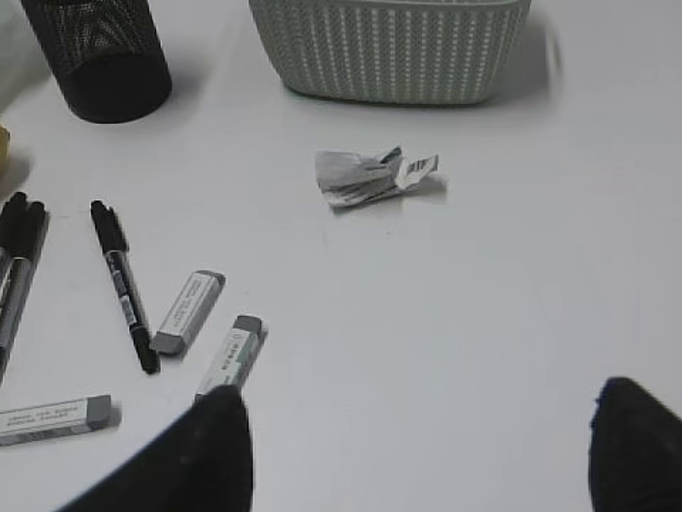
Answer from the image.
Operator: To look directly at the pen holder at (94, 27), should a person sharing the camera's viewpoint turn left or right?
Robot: Left.
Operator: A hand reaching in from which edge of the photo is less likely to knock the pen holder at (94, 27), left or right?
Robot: Right.
